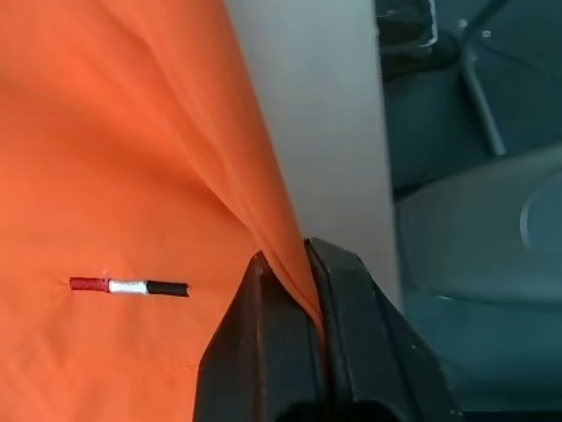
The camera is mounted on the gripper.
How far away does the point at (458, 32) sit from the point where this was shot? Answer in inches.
Depth: 32 inches.
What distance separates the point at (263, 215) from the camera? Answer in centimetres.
That's 8 centimetres.
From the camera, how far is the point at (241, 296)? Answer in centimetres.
I'd estimate 7 centimetres.
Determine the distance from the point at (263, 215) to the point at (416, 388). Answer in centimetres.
Just about 3 centimetres.
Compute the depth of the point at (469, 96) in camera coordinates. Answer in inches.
Depth: 32 inches.
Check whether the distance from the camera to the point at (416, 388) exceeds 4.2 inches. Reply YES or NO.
NO
